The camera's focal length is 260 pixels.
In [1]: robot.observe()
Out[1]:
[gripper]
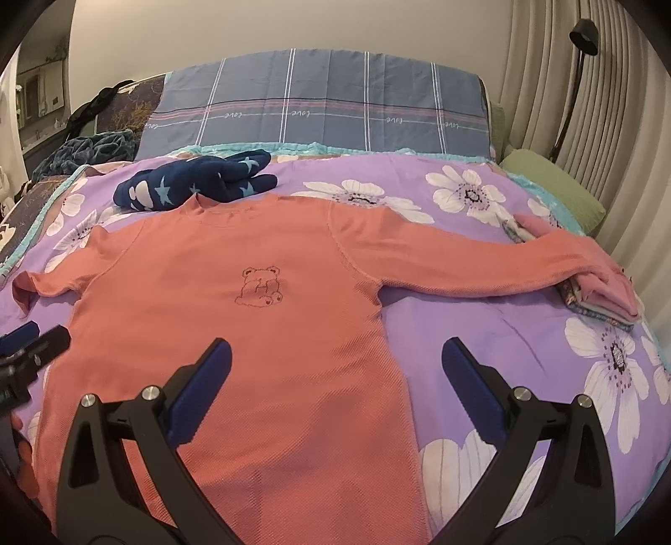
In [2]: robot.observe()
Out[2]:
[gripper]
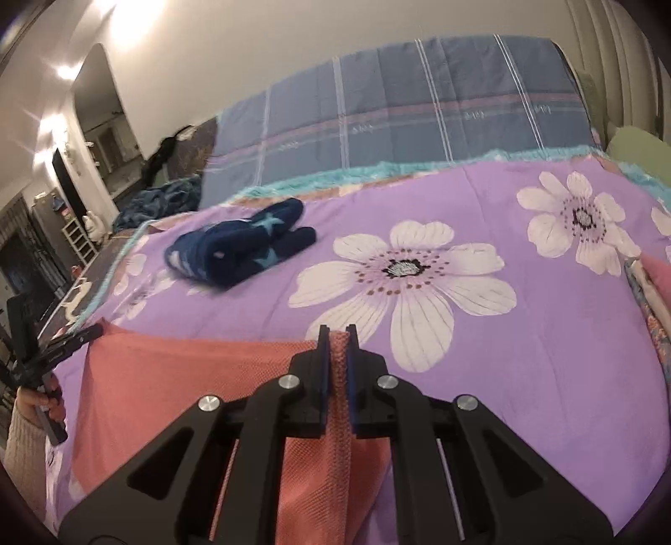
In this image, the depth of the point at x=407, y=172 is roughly 25.6 inches.
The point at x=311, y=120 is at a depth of 30.6 inches.
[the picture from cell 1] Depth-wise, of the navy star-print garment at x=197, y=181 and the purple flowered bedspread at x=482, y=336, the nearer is the purple flowered bedspread.
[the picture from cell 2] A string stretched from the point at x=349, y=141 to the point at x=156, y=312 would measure 27.4 inches.
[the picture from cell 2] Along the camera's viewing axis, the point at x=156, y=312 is 15.0 inches out.
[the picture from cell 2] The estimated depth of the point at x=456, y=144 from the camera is 25.3 inches.
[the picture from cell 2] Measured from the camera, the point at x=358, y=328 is 8.5 inches away.
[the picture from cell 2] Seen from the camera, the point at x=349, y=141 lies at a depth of 28.9 inches.
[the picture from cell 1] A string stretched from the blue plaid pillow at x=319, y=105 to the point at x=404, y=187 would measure 21.8 inches.
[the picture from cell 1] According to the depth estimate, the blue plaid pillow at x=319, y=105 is 32.6 inches from the camera.
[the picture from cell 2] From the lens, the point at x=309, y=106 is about 30.7 inches away.
